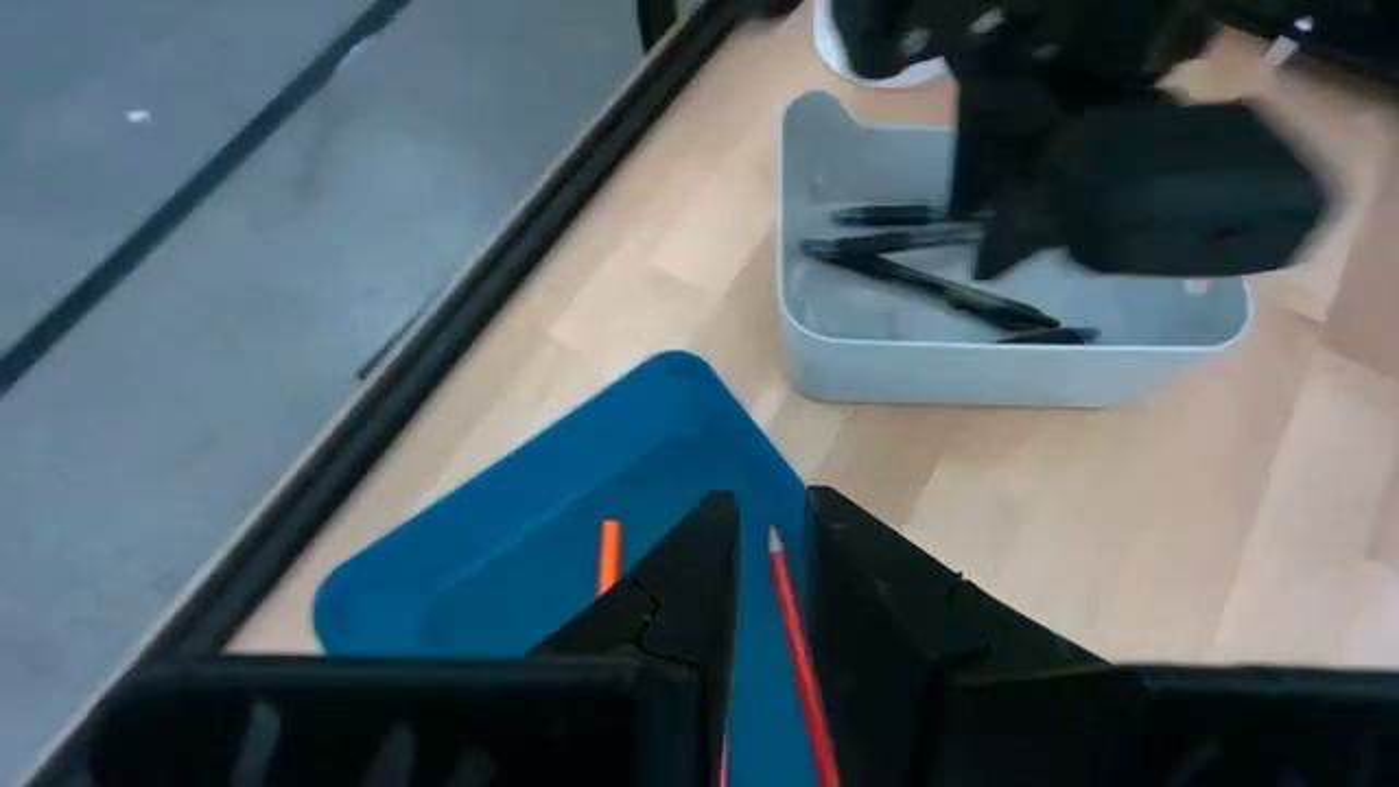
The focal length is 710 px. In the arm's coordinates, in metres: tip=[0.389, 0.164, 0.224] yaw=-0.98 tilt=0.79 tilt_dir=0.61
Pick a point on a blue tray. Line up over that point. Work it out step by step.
Blue tray: pixel (468, 582)
Spot straight below the gripper: (742, 661)
Gap right in the picture ≈ -0.130 m
Gap up in the picture ≈ 0.036 m
Picture right, in the arm's axes = (cos(yaw), sin(yaw)) = (cos(-0.98), sin(-0.98)) = (0.557, -0.830)
Picture up, in the arm's axes = (-sin(yaw), cos(yaw)) = (0.830, 0.557)
Move = gap right * picture right + gap up * picture up = -0.130 * (0.557, -0.830) + 0.036 * (0.830, 0.557) = (-0.043, 0.128) m
New position = tip + move = (0.389, 0.164) + (-0.043, 0.128) = (0.346, 0.292) m
Length of the move = sqrt((-0.043)^2 + 0.128^2) = 0.135 m
Already lined up (within 0.02 m)? 0.135 >= 0.02, so no
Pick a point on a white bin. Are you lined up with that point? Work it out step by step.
White bin: pixel (877, 346)
Spot straight below the gripper: (742, 661)
Gap right in the picture ≈ 0.058 m
Gap up in the picture ≈ 0.119 m
Picture right, in the arm's axes = (cos(yaw), sin(yaw)) = (cos(-0.98), sin(-0.98)) = (0.557, -0.830)
Picture up, in the arm's axes = (-sin(yaw), cos(yaw)) = (0.830, 0.557)
Move = gap right * picture right + gap up * picture up = 0.058 * (0.557, -0.830) + 0.119 * (0.830, 0.557) = (0.131, 0.018) m
New position = tip + move = (0.389, 0.164) + (0.131, 0.018) = (0.520, 0.182) m
Length of the move = sqrt(0.131^2 + 0.018^2) = 0.132 m
Lined up (within 0.02 m)? 0.132 >= 0.02, so no
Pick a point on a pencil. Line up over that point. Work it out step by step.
Pencil: pixel (774, 538)
Spot straight below the gripper: (742, 661)
Gap right in the picture ≈ 0.017 m
Gap up in the picture ≈ 0.056 m
Picture right, in the arm's axes = (cos(yaw), sin(yaw)) = (cos(-0.98), sin(-0.98)) = (0.557, -0.830)
Picture up, in the arm's axes = (-sin(yaw), cos(yaw)) = (0.830, 0.557)
Move = gap right * picture right + gap up * picture up = 0.017 * (0.557, -0.830) + 0.056 * (0.830, 0.557) = (0.056, 0.017) m
New position = tip + move = (0.389, 0.164) + (0.056, 0.017) = (0.445, 0.181) m
Length of the move = sqrt(0.056^2 + 0.017^2) = 0.059 m
Already lined up (within 0.02 m)? 0.059 >= 0.02, so no
